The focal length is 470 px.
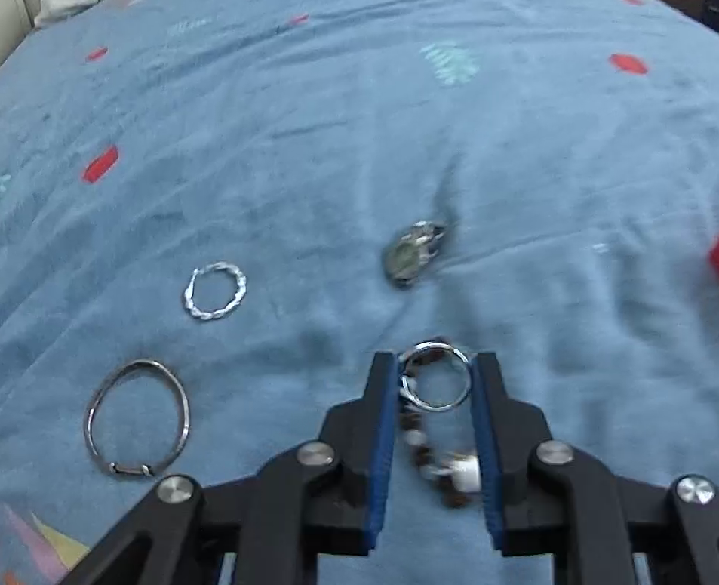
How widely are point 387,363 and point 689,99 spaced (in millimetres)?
438

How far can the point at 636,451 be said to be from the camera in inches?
7.08

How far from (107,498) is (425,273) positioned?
0.220 meters

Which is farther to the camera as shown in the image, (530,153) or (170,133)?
(170,133)

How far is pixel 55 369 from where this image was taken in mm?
248

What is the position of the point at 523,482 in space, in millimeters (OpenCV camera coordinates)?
(28, 34, 73)

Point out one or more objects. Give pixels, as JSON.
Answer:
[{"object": "plain bangle", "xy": [139, 418]}, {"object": "small silver ring", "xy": [437, 377]}]

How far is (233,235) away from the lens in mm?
292

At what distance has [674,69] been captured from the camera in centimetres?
38.3

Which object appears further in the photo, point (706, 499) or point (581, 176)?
point (581, 176)

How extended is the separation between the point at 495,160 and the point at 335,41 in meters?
0.272

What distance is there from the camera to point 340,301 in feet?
0.835

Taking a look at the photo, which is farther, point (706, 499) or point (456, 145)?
point (456, 145)

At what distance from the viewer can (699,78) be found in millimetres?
366

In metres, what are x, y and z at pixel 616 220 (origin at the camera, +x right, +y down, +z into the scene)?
(0.163, -0.044, 0.261)

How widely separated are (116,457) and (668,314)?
0.313 m

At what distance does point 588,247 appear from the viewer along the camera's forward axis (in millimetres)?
250

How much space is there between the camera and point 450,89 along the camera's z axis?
374 mm
